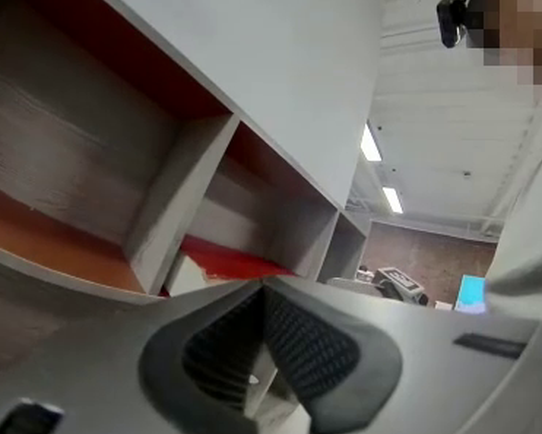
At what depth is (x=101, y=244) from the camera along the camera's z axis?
0.231 meters

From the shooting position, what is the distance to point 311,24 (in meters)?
0.461

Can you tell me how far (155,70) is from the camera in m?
0.174

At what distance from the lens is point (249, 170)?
1.327ft

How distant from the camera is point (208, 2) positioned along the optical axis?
25.5cm

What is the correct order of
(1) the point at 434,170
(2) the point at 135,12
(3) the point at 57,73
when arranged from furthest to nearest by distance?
(1) the point at 434,170
(3) the point at 57,73
(2) the point at 135,12

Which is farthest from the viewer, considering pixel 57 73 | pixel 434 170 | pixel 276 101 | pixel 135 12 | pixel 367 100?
pixel 434 170

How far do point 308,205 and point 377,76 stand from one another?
1.996 metres

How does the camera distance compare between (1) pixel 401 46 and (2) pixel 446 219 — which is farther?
(2) pixel 446 219

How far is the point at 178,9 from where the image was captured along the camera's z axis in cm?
22.9

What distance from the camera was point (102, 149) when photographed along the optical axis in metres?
0.223

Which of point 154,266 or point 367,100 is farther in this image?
point 367,100

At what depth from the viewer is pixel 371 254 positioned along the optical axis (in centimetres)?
530.4

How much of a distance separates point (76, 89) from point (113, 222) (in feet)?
0.590

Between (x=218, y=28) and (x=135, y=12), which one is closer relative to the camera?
(x=135, y=12)

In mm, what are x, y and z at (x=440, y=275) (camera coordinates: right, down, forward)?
(3648, 1399, 4266)

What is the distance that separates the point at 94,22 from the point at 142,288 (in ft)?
0.864

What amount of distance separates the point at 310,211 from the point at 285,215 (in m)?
0.062

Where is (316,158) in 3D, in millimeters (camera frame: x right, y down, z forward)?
(128, -160, 594)

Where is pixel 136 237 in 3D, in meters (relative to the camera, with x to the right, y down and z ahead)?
(-0.164, 0.031, 0.246)

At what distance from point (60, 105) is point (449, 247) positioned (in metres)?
5.994

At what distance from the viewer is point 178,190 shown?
221mm

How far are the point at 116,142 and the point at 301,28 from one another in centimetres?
52.7
